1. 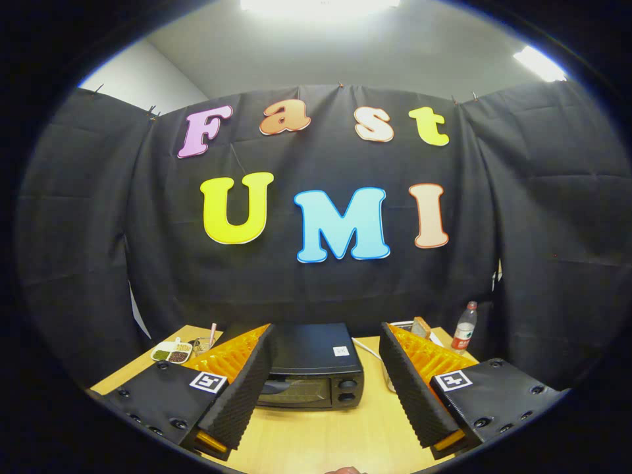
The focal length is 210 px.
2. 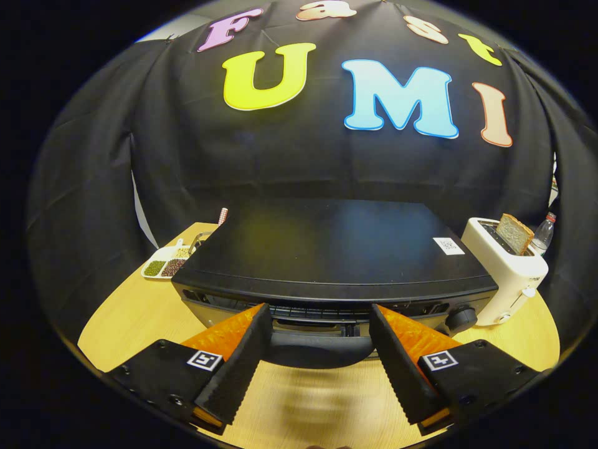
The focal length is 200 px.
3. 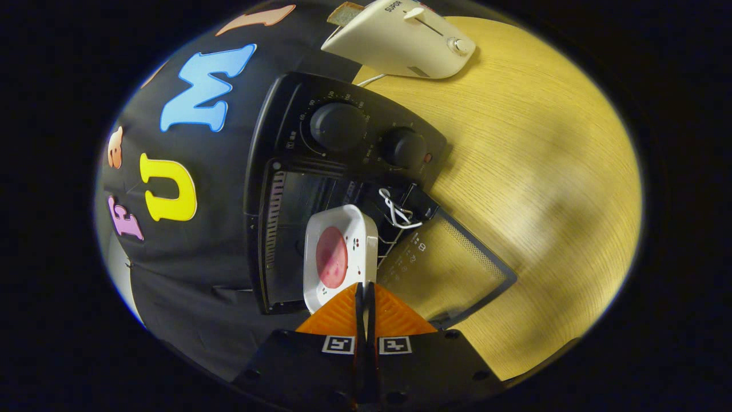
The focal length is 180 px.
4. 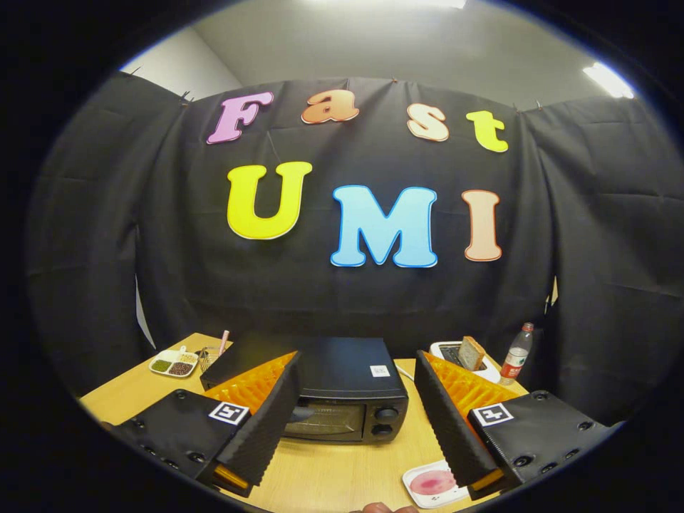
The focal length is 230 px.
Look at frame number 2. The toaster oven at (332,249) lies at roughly 196 mm from the camera.
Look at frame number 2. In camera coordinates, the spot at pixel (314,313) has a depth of 143 mm.
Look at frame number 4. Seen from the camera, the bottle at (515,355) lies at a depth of 423 mm.
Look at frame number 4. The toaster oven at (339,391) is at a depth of 285 mm.
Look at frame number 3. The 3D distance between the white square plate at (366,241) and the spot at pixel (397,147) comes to 86 mm.
